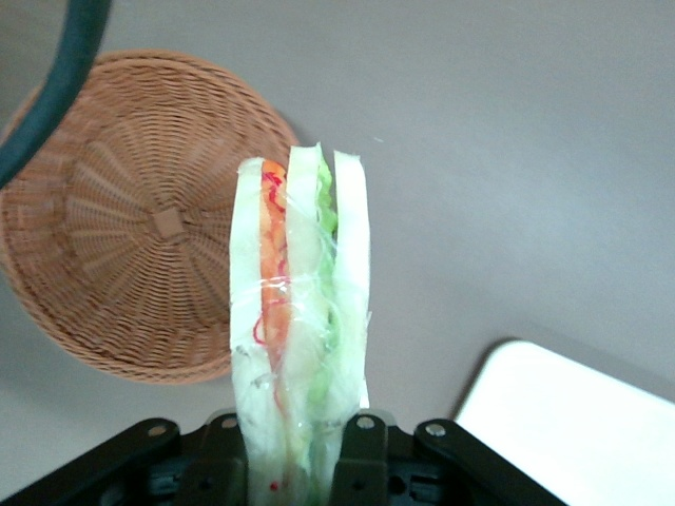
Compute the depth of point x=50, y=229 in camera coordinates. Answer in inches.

Somewhere near 15.5 in.

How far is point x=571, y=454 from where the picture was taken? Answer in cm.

Roughly 43.2 cm from the viewpoint.

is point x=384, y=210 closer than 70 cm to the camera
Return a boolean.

True

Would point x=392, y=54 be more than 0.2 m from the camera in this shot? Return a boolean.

True

